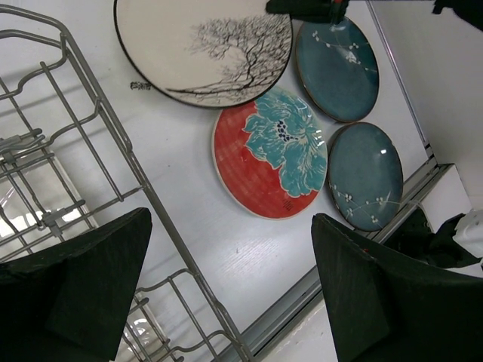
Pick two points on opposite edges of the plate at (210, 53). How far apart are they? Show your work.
Real size ≈ 19.7 cm
Edges: (126, 53), (290, 53)
Size in the image = 290 - 126 = 164 px
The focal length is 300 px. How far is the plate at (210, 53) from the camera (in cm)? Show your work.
Depth = focal length × real size / size in the image = 300 × 19.7 / 164 = 36.0 cm
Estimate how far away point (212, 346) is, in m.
0.422
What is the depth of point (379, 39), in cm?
66.5
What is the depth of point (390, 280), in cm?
7.0
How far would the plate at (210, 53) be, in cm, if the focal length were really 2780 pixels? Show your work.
Depth = focal length × real size / size in the image = 2780 × 19.7 / 164 = 333.9 cm
